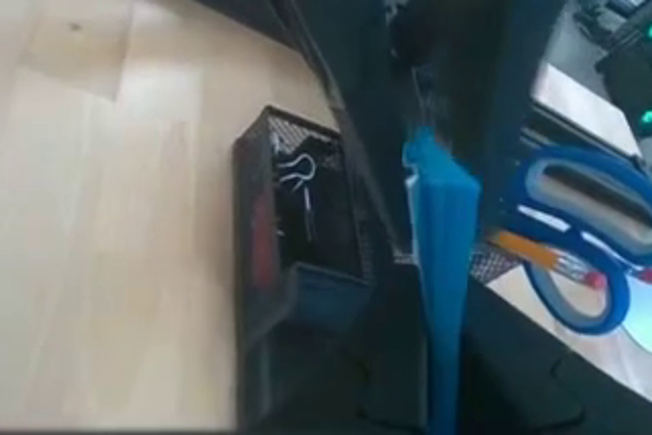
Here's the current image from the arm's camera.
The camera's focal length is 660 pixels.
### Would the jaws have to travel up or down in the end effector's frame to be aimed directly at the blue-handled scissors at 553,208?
down

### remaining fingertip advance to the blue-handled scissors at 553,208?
approx. 15 cm

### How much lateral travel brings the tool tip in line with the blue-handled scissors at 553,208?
7 cm right

